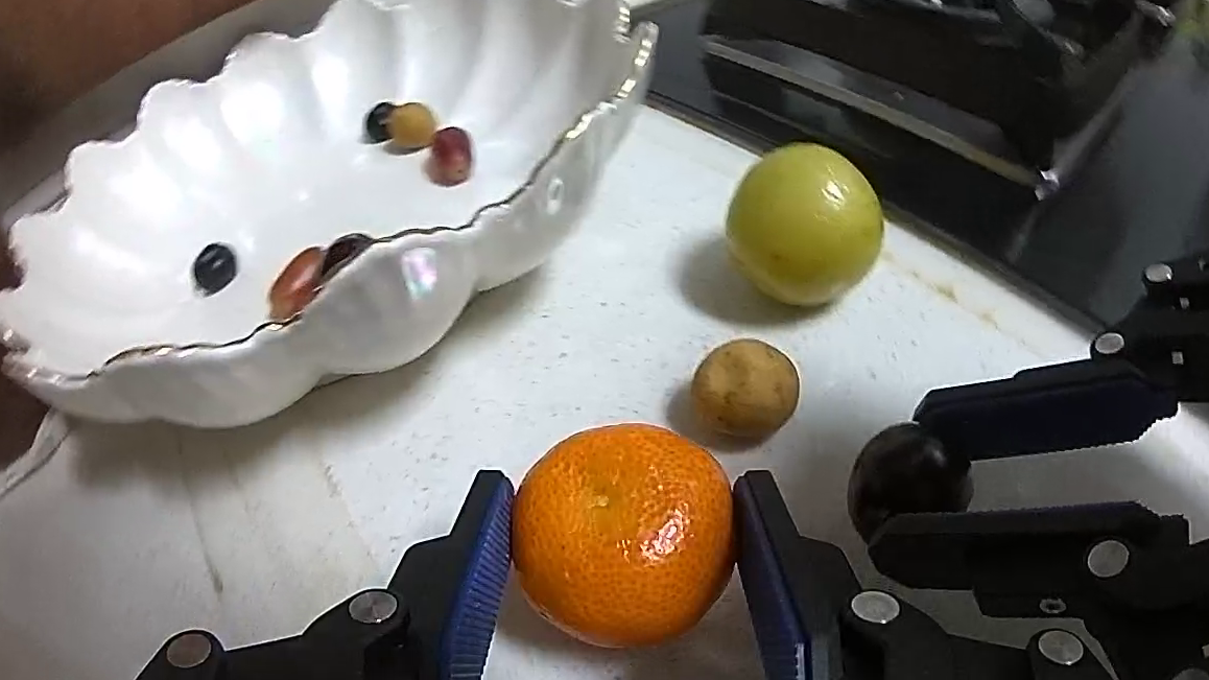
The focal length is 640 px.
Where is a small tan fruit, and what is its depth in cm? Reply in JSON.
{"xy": [745, 389], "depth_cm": 15.6}
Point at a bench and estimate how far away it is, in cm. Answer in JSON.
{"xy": [297, 533], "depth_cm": 16.2}
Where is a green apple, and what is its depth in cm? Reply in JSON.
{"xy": [803, 225], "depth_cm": 17.2}
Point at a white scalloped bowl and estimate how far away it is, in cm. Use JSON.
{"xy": [338, 334], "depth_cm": 13.9}
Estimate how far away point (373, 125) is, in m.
0.295
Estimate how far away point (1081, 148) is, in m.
0.234
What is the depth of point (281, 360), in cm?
13.6
